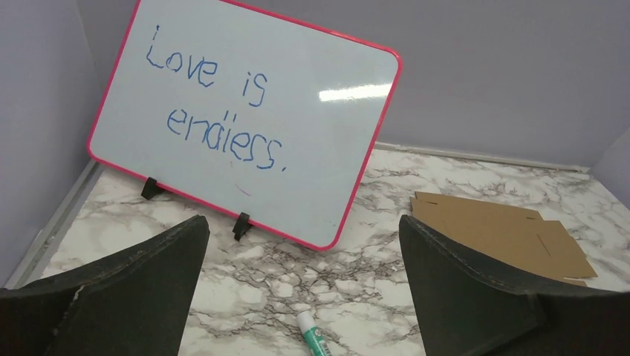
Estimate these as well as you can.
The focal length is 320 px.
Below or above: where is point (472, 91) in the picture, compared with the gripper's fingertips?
Above.
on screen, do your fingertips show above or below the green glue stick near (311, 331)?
Above.
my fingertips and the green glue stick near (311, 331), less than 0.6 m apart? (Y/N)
Y.
